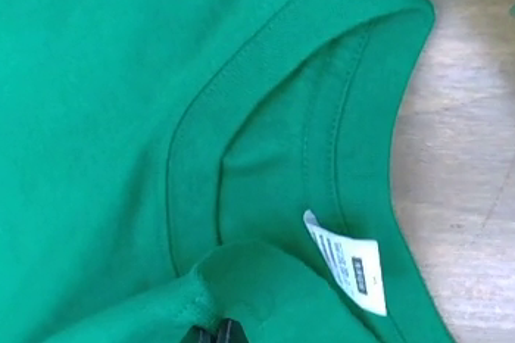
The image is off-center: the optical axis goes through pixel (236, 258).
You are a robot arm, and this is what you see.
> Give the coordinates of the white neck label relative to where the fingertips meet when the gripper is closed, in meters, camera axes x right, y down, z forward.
[0.045, -0.018, 0.050]
